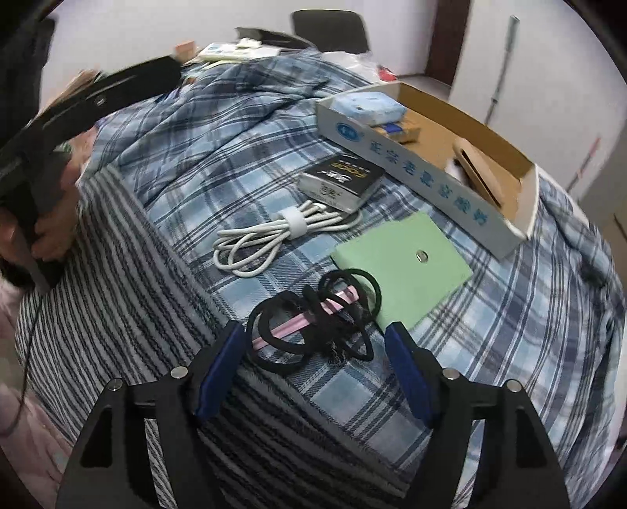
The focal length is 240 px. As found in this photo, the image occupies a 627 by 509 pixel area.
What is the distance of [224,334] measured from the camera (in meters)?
0.098

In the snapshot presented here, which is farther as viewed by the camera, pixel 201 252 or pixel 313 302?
pixel 201 252

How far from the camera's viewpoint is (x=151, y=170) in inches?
8.97

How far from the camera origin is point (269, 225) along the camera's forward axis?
168mm

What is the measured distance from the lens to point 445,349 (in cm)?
13.5

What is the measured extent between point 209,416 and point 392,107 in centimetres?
29.4

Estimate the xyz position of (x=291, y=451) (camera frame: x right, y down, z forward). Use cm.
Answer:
(-1.0, 8.7, 8.5)

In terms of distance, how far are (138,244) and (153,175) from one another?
14.1cm

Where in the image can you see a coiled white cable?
[274,235]

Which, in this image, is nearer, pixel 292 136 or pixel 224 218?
pixel 224 218

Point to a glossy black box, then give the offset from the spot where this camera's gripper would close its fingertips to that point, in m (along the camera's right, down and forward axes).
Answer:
(341, 180), offset (0.020, -0.094, 0.033)

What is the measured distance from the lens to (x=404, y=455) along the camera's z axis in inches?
3.94

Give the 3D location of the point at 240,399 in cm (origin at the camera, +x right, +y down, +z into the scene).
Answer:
(-3.4, 6.5, 9.6)

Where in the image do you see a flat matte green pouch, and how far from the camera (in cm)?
[404, 255], 16.4 cm

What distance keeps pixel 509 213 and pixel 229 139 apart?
1.103ft

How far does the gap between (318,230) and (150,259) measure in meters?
0.119

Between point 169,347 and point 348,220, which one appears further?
point 348,220

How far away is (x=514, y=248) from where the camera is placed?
0.147m

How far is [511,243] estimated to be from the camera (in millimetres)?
147

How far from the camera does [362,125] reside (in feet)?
0.635
